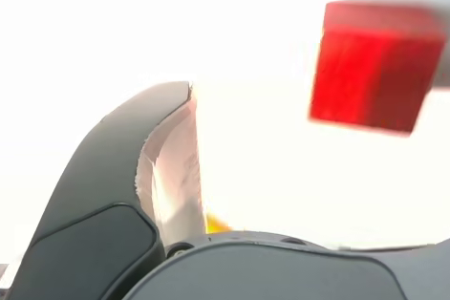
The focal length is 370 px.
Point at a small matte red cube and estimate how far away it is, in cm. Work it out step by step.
Location: (381, 48)
Edge pixels: (319, 55), (434, 73)
Size in the image = √((434 − 319)² + (73 − 55)²) = 116 px
Physical size ≈ 4.0 cm
Depth = focal length × physical size / size in the image = 370 × 4.0 / 116 = 12.8 cm
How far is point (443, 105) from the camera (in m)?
0.173
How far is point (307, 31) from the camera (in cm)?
17.4
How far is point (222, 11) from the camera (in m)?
0.182
